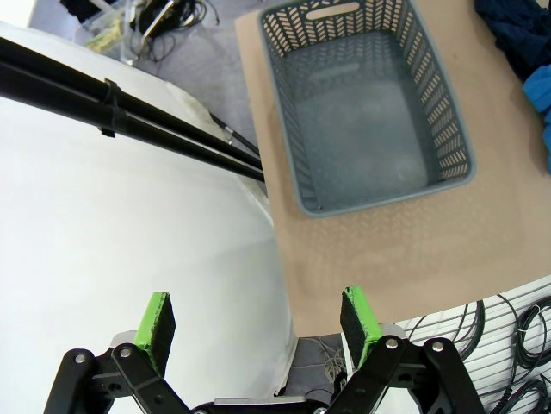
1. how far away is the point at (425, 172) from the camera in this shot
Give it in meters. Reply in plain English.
Relative to the camera, the point at (425, 172) sits at a depth of 0.441 m.
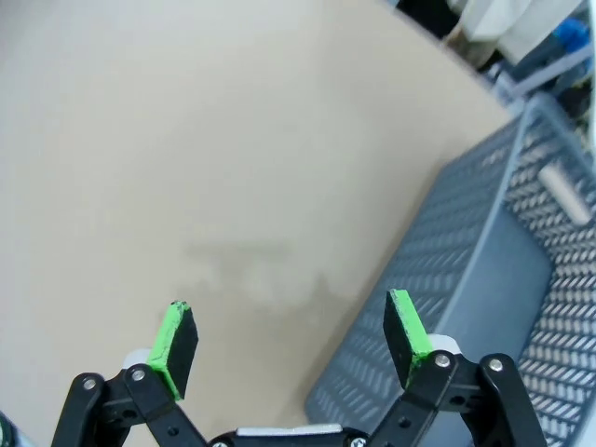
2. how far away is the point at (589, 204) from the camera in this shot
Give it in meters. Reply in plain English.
Relative to the camera, the point at (589, 204) sits at a depth of 0.235 m.
